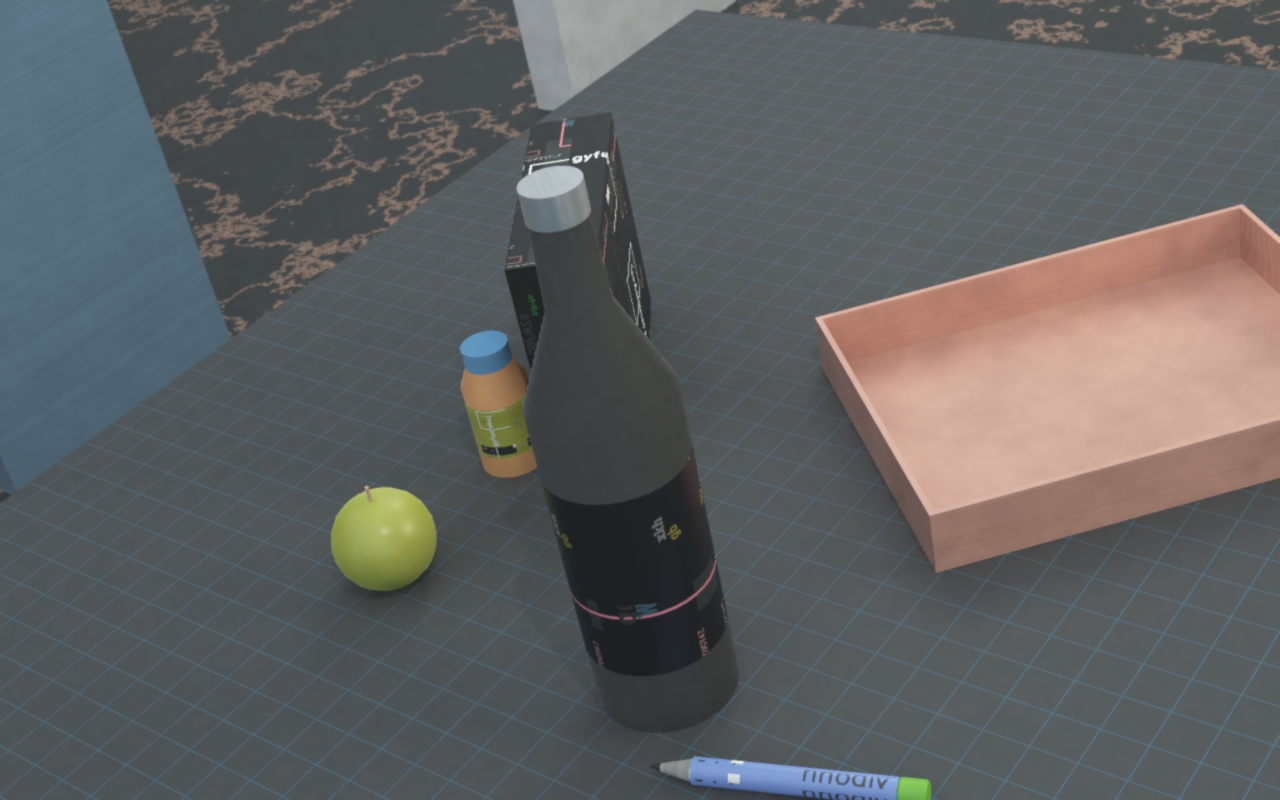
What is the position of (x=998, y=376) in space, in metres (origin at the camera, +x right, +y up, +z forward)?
(0.226, 0.015, 1.119)

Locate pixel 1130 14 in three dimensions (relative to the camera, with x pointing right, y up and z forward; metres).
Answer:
(0.954, 0.750, 3.460)

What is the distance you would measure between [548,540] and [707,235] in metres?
0.363

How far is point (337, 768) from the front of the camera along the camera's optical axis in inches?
36.99

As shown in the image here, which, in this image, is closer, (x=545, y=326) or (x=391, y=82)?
(x=545, y=326)

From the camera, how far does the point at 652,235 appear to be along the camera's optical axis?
136.3cm

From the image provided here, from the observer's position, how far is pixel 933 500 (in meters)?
1.028

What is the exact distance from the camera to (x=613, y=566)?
856 millimetres

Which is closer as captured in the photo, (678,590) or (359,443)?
(678,590)

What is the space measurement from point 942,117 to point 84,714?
813mm

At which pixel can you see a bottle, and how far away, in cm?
(496, 404), 110.1 cm

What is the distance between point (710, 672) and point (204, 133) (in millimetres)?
3158

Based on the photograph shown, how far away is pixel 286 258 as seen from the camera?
3260 millimetres

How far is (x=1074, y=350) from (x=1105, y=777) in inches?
14.22

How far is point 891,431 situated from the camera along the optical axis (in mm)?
1092

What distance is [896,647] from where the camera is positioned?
937mm

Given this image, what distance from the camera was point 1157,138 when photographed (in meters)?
1.343

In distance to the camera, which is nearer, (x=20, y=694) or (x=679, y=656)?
(x=679, y=656)
